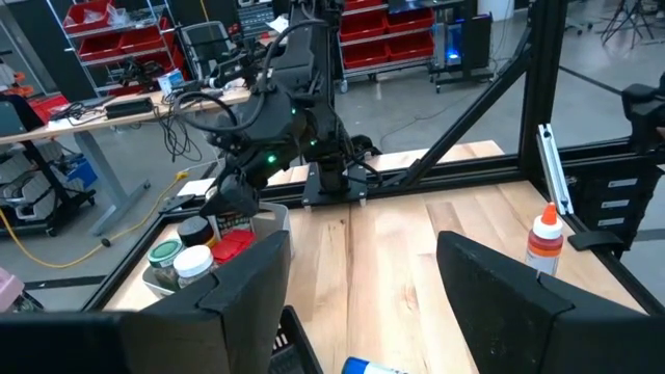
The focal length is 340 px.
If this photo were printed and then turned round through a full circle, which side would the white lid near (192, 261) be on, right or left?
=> Left.
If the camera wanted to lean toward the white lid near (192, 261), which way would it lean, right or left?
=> Left.
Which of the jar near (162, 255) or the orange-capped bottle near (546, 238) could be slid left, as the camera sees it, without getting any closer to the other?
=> The jar.
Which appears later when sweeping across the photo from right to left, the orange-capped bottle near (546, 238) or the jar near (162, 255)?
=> The jar.
